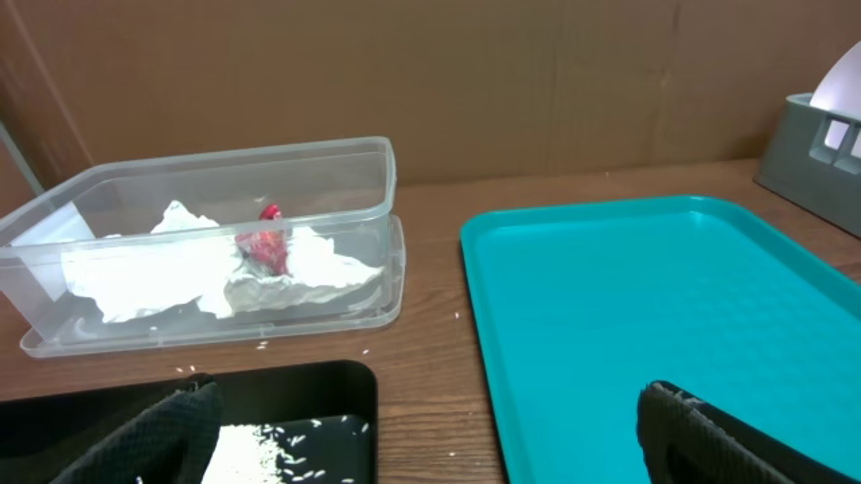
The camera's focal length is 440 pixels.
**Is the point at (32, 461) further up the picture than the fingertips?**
No.

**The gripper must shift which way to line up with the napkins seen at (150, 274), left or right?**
It's left for the napkins seen at (150, 274).

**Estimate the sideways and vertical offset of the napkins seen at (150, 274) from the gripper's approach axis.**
It's 22.1 cm to the left and 10.0 cm down.

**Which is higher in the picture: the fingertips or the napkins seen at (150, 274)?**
In the picture, the napkins seen at (150, 274) appears higher than the fingertips.

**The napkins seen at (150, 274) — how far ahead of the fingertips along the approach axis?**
The napkins seen at (150, 274): 22.3 cm.

